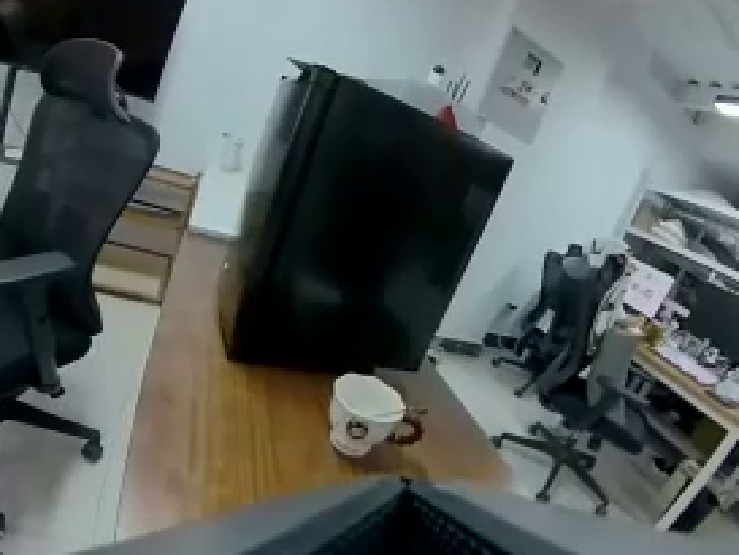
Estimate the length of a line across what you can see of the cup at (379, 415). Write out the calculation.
True span ≈ 10.7 cm
Edge pixels: (331, 415), (407, 415)
Span in pixels = 407 − 331 = 76 px
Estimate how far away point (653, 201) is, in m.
3.297
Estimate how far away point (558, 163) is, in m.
2.692
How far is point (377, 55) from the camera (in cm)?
207.2
